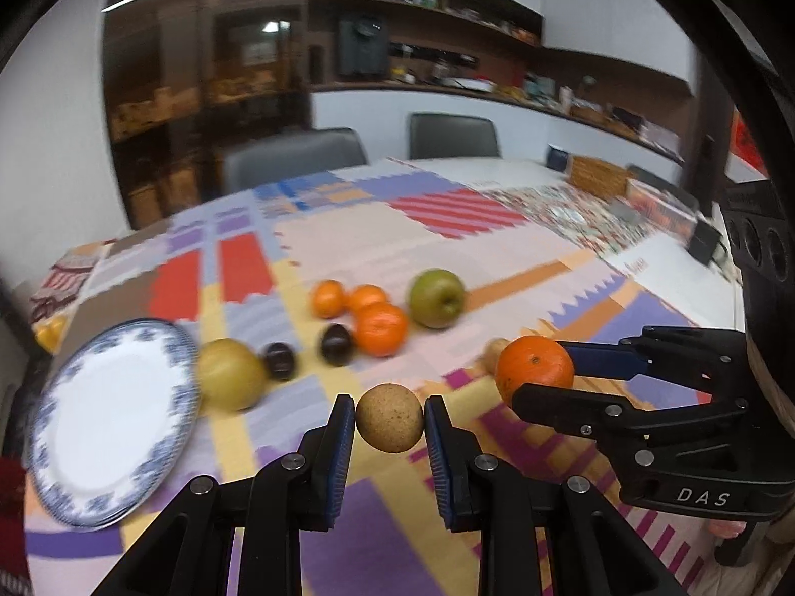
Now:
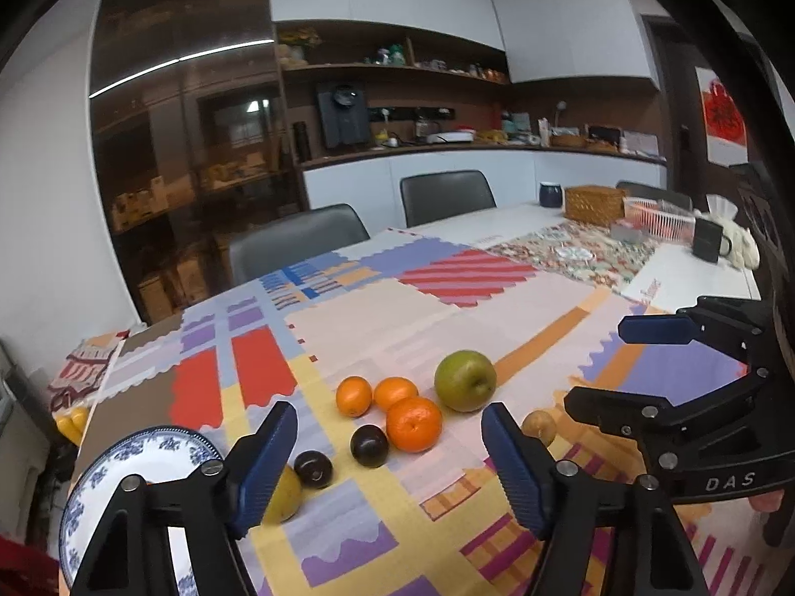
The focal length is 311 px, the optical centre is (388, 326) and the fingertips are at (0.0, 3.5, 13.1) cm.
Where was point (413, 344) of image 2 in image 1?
[393, 262]
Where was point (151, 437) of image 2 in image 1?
[129, 330]
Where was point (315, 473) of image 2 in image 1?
[279, 365]
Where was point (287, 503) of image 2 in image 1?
[248, 391]
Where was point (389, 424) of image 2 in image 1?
[357, 326]
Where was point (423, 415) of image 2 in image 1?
[391, 320]
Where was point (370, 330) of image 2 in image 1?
[354, 244]
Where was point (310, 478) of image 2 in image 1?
[273, 369]
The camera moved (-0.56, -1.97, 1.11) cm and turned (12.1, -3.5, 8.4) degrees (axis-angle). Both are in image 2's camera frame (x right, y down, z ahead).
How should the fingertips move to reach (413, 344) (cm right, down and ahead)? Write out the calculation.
In image 1: (393, 262)
Lens distortion: too large to triangulate
Depth ≈ 33.3 cm
Right of the camera = (x − centre x) × depth ÷ focal length = (413 − 388) × 33.3 ÷ 311 = 2.7 cm
Down from the camera = (y − centre y) × depth ÷ focal length = (344 − 326) × 33.3 ÷ 311 = 1.9 cm
From the fingertips = (right, down, depth) − fingertips = (2.7, 1.9, 33.3) − (0.0, 3.5, 13.1) = (2.7, -1.6, 20.2) cm
Would closing now pinch that exact spot? no
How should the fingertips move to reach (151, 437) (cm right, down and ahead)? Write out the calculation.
In image 1: (129, 330)
Lens distortion: too large to triangulate
Depth ≈ 22.9 cm
Right of the camera ≈ -23.9 cm
Down from the camera ≈ 11.2 cm
From the fingertips = (right, down, depth) − fingertips = (-23.9, 11.2, 22.9) − (0.0, 3.5, 13.1) = (-23.9, 7.7, 9.8) cm
Would closing now pinch that exact spot? no
